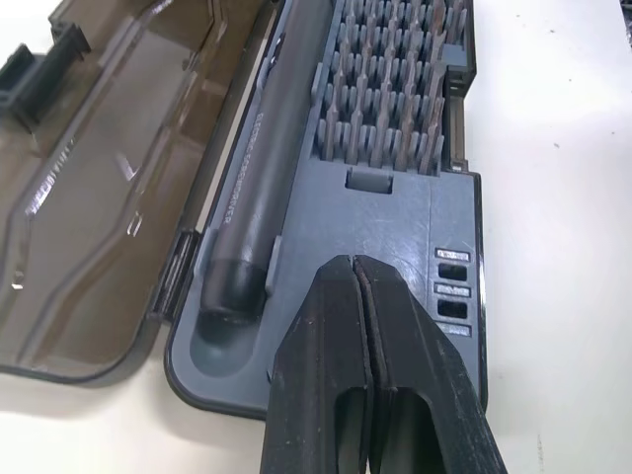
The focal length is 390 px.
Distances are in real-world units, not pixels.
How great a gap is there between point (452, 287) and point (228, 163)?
0.074 metres

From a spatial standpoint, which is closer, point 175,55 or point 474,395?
point 474,395

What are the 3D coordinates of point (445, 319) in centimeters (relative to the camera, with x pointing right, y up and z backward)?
(3.3, -2.1, -10.0)

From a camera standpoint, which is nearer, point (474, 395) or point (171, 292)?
point (474, 395)

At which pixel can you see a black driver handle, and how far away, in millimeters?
[258, 168], 109 millimeters

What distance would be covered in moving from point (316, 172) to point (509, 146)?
0.078 m

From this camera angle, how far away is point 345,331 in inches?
2.57

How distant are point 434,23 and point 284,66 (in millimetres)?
66

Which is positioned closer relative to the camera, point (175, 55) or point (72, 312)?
point (72, 312)

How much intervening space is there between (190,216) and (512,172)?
113 millimetres

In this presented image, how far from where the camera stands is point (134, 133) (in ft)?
0.480

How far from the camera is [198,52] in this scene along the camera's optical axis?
166 mm

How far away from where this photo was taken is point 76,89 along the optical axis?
15.6cm

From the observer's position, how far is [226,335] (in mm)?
97

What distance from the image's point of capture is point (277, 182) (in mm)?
109

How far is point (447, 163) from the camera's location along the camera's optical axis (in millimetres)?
123

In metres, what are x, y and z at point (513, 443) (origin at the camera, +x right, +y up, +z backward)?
(0.051, -0.053, -0.100)

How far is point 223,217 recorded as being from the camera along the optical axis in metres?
0.105
